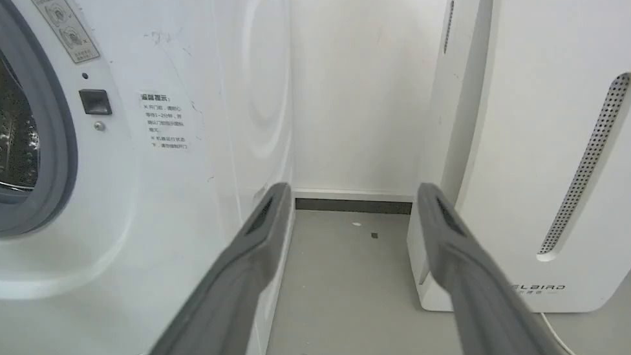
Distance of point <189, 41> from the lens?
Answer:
Roughly 24.0 centimetres from the viewpoint.
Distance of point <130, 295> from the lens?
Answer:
Roughly 39.1 centimetres from the viewpoint.
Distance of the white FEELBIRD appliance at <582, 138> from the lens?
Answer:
Roughly 39.8 centimetres from the viewpoint.
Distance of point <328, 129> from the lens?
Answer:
Roughly 83.0 centimetres from the viewpoint.
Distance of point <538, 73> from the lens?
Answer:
Roughly 36.7 centimetres from the viewpoint.
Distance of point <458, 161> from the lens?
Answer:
Roughly 48.4 centimetres from the viewpoint.
